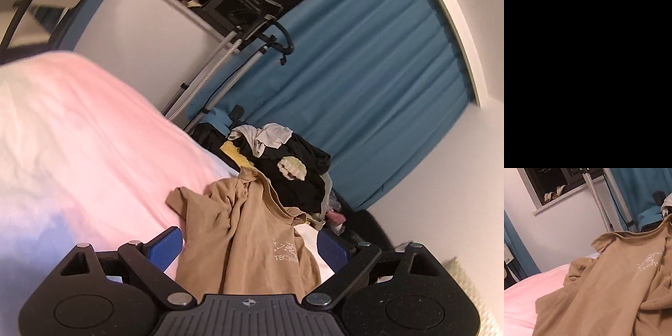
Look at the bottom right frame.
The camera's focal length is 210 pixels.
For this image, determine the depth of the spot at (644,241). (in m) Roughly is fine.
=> 0.44 metres, roughly.
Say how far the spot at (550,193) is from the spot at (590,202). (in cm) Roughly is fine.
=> 40 centimetres
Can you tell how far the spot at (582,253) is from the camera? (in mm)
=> That's 1782 millimetres.
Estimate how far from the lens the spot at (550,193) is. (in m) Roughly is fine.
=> 1.77 metres, roughly.
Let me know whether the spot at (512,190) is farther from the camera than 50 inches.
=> yep
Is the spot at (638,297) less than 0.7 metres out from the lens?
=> yep
